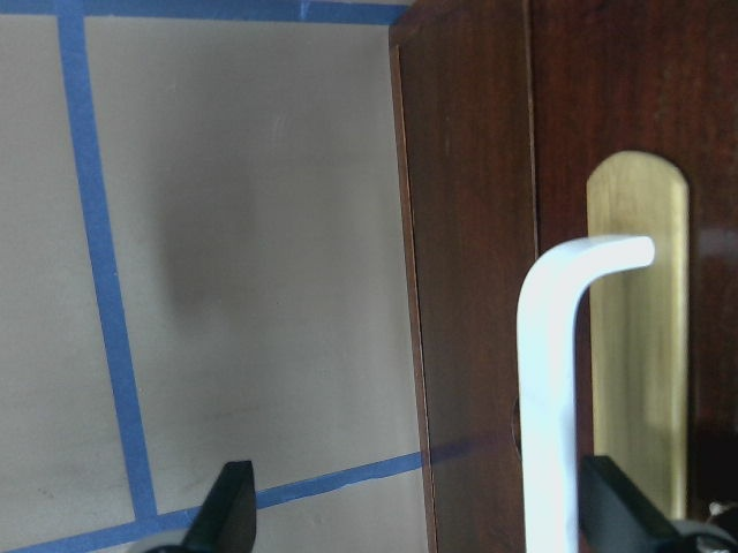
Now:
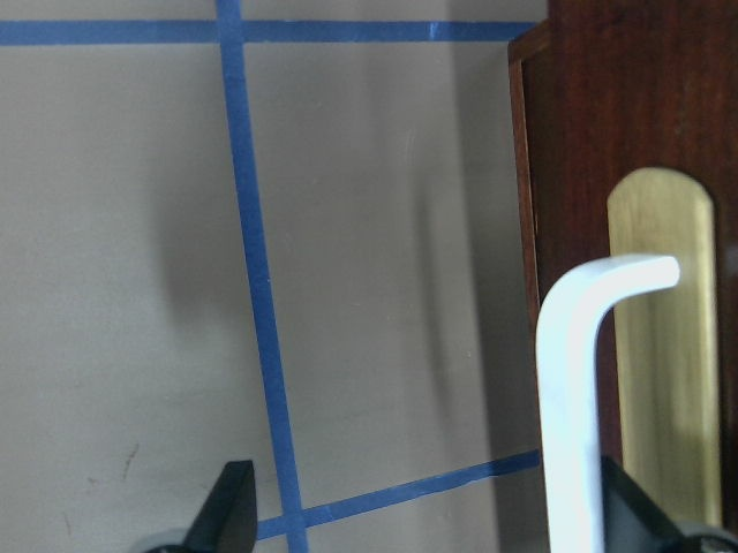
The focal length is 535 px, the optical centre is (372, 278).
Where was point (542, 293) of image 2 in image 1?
[419, 292]
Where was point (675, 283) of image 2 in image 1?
moved
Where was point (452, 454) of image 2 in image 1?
[326, 457]
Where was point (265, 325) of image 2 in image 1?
[113, 321]
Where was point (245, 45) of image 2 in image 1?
[86, 19]
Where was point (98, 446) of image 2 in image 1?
out of view
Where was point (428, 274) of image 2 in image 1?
[298, 270]
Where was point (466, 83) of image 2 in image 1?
[341, 68]
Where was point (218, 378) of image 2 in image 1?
[59, 377]
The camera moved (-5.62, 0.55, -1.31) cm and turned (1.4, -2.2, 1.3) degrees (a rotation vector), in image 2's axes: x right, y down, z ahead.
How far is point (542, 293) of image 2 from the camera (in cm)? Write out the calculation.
Match in image 1: (419, 292)
Lens distortion: small
With the camera's turn undone = (419, 292) rotated by (-1.4, 2.2, -1.3) degrees = (440, 304)
Shift in x = 440 - 542 = -102 px
Pixels from centre = 440 - 372 = 68 px
Depth = (focal length * move right - pixels from centre * move ahead) / shift = (535 * (-5.62) - 68 * (-1.31)) / (-102) = (-3006.7 - (-89.08)) / (-102) = -2917.62 / (-102) = 28.6 cm
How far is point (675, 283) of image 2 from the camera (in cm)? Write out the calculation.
Match in image 1: it moved, so can't triangulate
Depth ~ 14.1 cm
